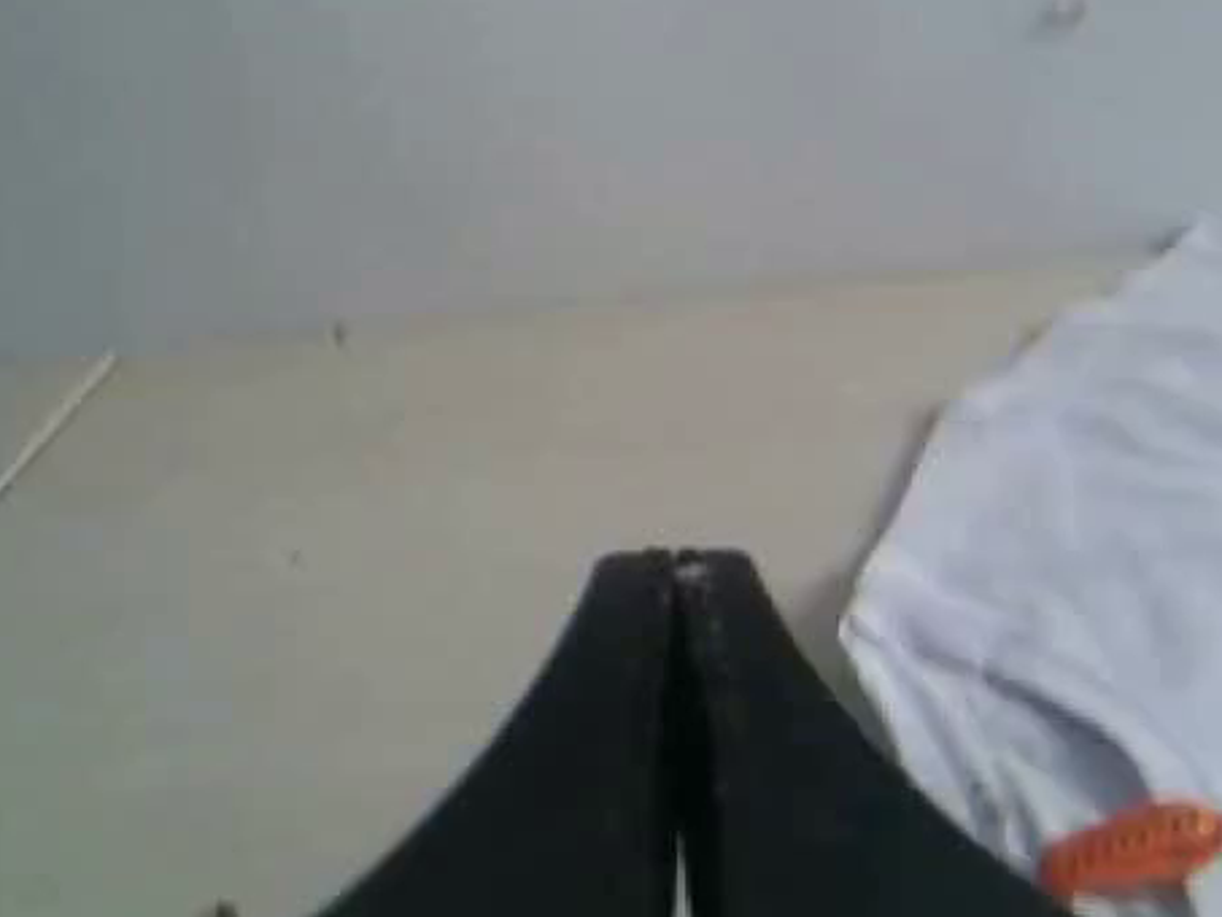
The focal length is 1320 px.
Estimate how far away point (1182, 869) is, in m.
0.33
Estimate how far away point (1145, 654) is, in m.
0.41
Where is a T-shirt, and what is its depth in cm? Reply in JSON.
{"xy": [1199, 556], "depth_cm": 45.5}
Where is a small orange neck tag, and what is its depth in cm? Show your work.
Position in the image: (1158, 842)
Opposite edges: (1125, 811), (1139, 888)
Apparent size = sqrt((1139 - 1125)^2 + (888 - 811)^2) = 78 px
Actual size: about 2.1 cm
Depth = focal length * actual size / apparent size = 1320 * 2.1 / 78 = 35.5 cm
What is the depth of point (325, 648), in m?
0.48
